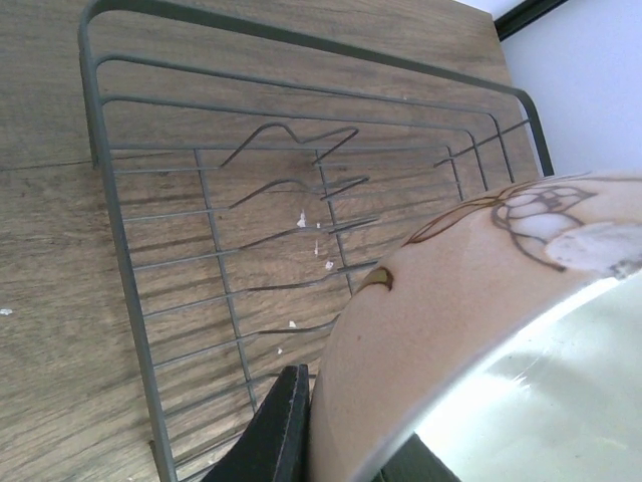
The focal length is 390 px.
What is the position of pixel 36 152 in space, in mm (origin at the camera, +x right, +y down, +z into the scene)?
(-171, -55, 230)

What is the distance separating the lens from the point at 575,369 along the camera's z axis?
0.116 meters

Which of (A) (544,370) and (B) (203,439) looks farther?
(B) (203,439)

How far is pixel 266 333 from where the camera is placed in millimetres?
297

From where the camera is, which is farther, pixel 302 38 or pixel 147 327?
pixel 147 327

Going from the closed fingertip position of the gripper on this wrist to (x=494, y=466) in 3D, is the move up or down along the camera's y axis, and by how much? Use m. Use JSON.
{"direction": "down", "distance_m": 0.034}

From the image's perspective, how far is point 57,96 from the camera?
24.2 centimetres

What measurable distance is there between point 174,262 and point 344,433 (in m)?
0.229

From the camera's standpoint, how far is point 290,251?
324mm

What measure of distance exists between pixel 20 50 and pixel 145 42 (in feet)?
0.257

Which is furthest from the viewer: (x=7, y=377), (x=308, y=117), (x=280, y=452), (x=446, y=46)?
(x=446, y=46)

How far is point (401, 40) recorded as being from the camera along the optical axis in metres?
0.481

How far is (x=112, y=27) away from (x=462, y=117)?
42.8 centimetres

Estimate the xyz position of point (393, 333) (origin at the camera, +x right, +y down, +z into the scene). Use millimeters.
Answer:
(12, 15, 67)

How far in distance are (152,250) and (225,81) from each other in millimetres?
152

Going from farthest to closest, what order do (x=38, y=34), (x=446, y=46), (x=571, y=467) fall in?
(x=446, y=46), (x=38, y=34), (x=571, y=467)

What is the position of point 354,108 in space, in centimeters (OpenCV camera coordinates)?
(3.1, -14.0, 40.6)

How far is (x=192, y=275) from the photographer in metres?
0.271

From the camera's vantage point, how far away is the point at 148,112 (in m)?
0.275

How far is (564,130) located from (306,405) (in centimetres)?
73.3

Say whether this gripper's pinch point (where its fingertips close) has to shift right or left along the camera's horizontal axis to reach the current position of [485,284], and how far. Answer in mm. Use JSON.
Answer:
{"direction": "right", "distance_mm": 24}

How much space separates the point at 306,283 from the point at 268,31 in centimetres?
18.9

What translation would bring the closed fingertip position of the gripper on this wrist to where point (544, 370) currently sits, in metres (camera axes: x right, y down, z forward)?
(0.066, 0.004, 0.024)

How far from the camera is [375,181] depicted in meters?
0.403

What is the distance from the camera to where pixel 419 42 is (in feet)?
1.659

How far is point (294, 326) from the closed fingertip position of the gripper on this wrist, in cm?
22.1

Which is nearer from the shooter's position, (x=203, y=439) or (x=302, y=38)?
(x=302, y=38)
